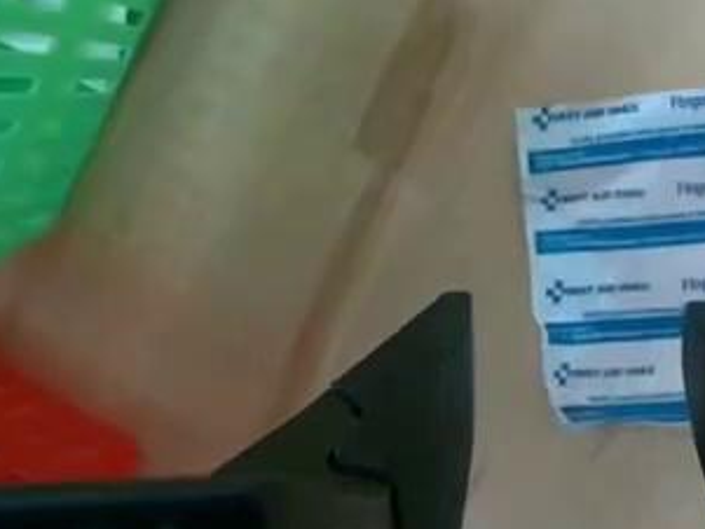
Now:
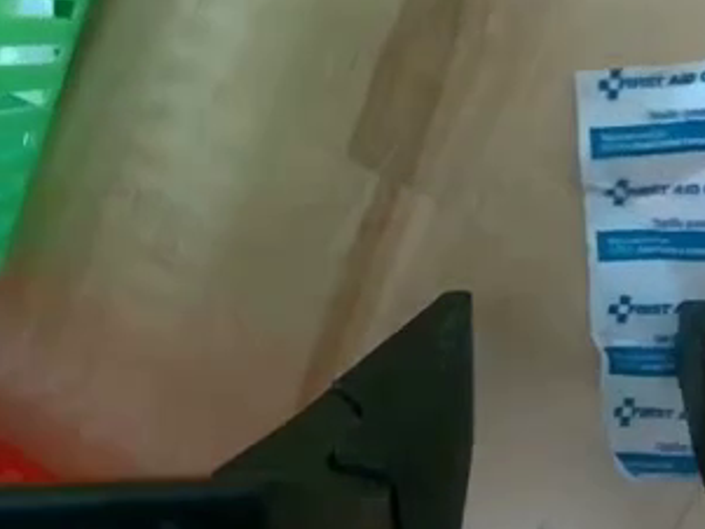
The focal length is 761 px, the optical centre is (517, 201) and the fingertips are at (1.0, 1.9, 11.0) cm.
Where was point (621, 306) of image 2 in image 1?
[555, 289]
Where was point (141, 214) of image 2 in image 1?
[178, 184]
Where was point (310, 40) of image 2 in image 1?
[329, 54]
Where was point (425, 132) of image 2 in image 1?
[413, 135]
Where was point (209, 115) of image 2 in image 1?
[241, 107]
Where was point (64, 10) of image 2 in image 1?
[134, 19]
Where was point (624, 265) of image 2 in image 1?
[556, 257]
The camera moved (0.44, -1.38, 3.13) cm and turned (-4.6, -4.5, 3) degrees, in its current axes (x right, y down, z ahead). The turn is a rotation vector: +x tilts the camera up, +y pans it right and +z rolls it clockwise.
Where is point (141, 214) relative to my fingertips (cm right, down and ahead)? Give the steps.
In image 1: (178, 184)
Lens distortion: small
With the camera's turn undone = (178, 184) rotated by (4.6, 4.5, -3) degrees = (244, 140)
Parallax in x = 244 - 141 = 103 px
Pixels from centre = 244 - 517 = -273 px
Depth = (focal length * move right - pixels from centre * move ahead) / parallax = (761 * 0.44 - (-273) * 3.13) / 103 = (334.84 - (-854.49)) / 103 = 1189.33 / 103 = 11.5 cm
Right of the camera = (x - centre x) * depth / focal length = (141 - 517) * 11.5 / 761 = -5.7 cm
Down from the camera = (y - centre y) * depth / focal length = (214 - 201) * 11.5 / 761 = 0.2 cm
Offset = (right, down, depth) - fingertips = (-5.7, 0.2, 11.5) - (1.0, 1.9, 11.0) = (-6.7, -1.7, 0.5) cm
Would the fingertips close on that exact spot? no
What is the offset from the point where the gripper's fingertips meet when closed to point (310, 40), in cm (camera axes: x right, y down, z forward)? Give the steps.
In image 1: (329, 54)
Lens distortion: small
With the camera's turn undone = (329, 54) rotated by (4.6, 4.5, -3) degrees = (380, 1)
Parallax in x = 380 - 310 = 70 px
Pixels from centre = 380 - 517 = -137 px
Depth = (focal length * move right - pixels from centre * move ahead) / parallax = (761 * 0.44 - (-137) * 3.13) / 70 = (334.84 - (-428.81)) / 70 = 763.65 / 70 = 10.9 cm
Right of the camera = (x - centre x) * depth / focal length = (310 - 517) * 10.9 / 761 = -3.0 cm
Down from the camera = (y - centre y) * depth / focal length = (40 - 201) * 10.9 / 761 = -2.3 cm
Offset = (right, down, depth) - fingertips = (-3.0, -2.3, 10.9) - (1.0, 1.9, 11.0) = (-4.0, -4.2, -0.1) cm
Would the fingertips close on that exact spot? no
